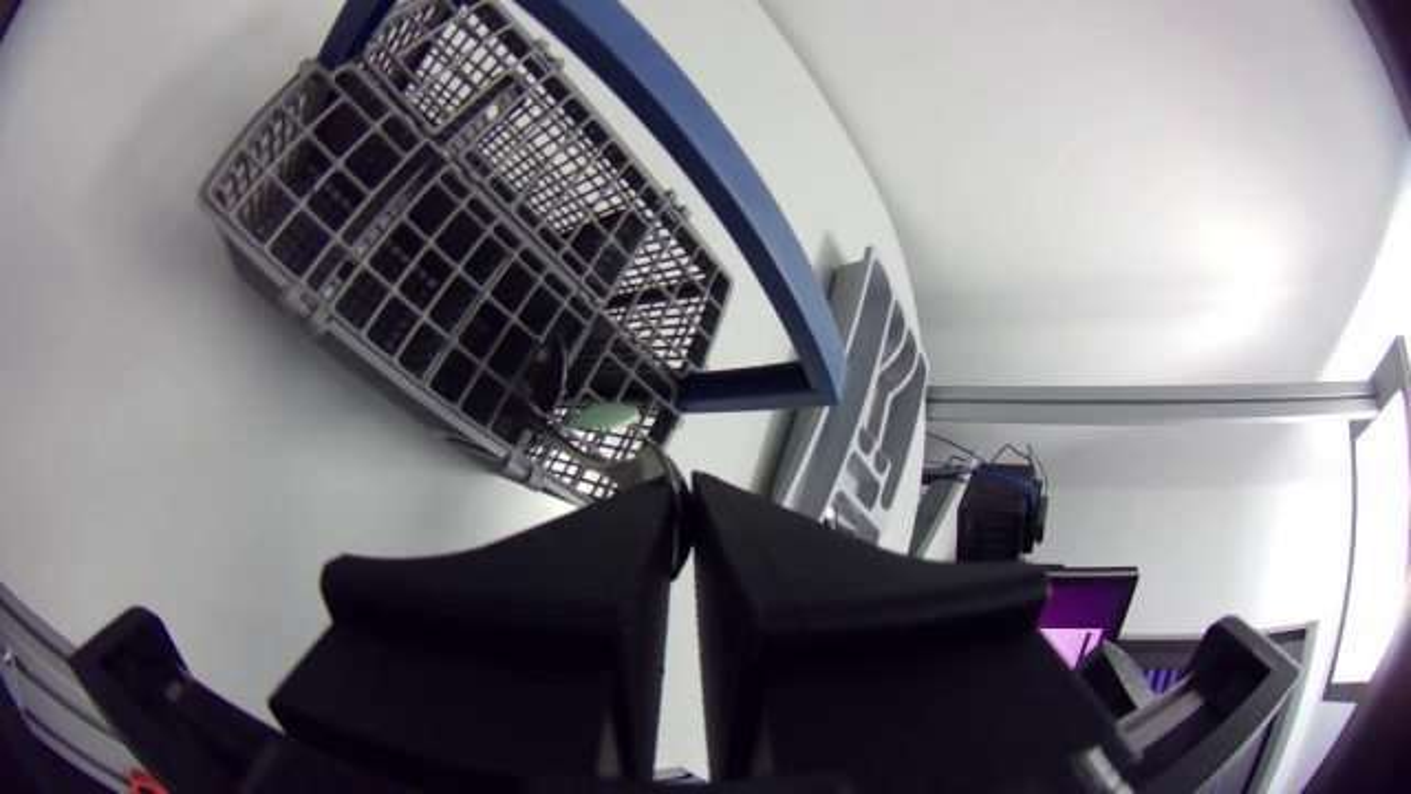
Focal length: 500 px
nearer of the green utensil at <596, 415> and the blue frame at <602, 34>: the blue frame
